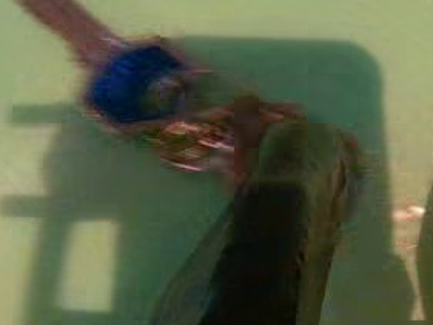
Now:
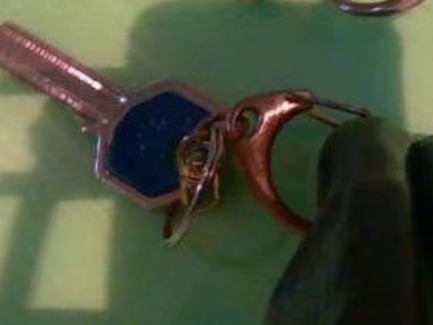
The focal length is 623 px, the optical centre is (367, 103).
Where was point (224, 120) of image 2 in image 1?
moved
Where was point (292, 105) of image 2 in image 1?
moved
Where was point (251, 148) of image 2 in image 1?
moved
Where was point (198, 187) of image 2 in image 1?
moved
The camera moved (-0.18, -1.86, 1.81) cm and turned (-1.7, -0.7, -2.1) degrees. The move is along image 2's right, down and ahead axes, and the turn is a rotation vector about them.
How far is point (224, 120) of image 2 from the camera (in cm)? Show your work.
Same point in image 1: it moved, so can't triangulate
Estimated depth ≈ 10.3 cm
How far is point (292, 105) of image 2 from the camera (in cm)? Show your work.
Same point in image 1: it moved, so can't triangulate
Estimated depth ≈ 10.5 cm
